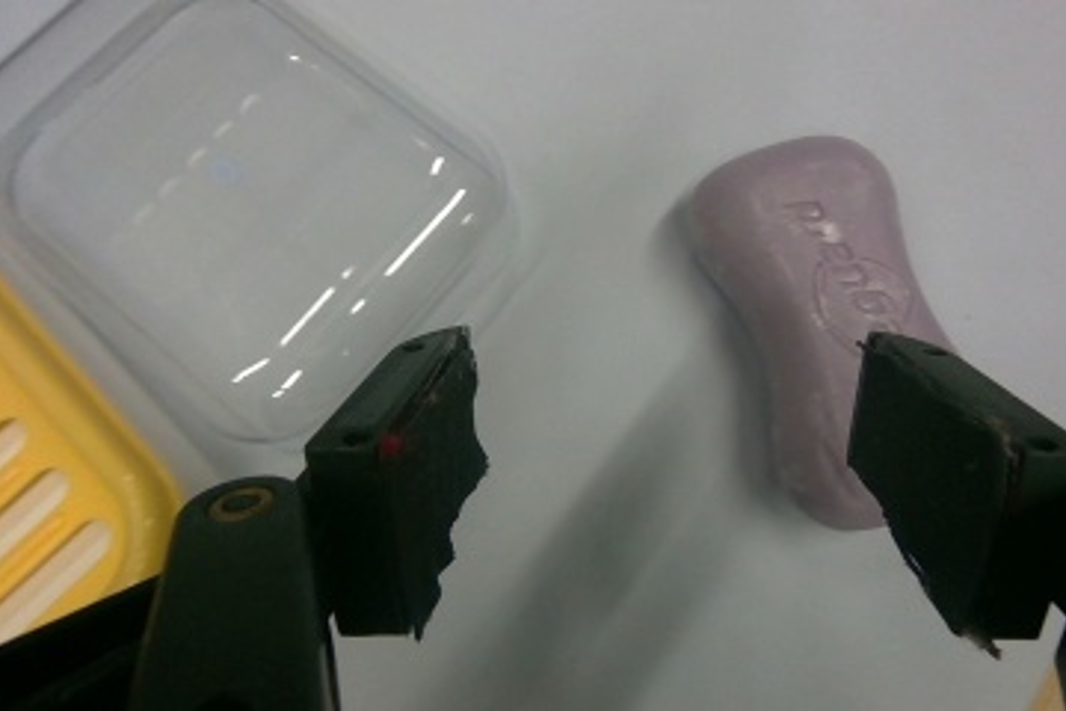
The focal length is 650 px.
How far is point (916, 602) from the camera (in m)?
0.156
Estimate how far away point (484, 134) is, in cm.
18.4
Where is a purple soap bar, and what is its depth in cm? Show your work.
Location: (798, 214)
Endpoints: (763, 357), (921, 300)
Size in pixels = √((921 - 763)² + (357 - 300)²) = 168 px
Real size ≈ 3.7 cm
Distance from the camera = focal length · real size / size in pixels = 650 · 3.7 / 168 = 14.3 cm
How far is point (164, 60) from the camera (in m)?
0.189
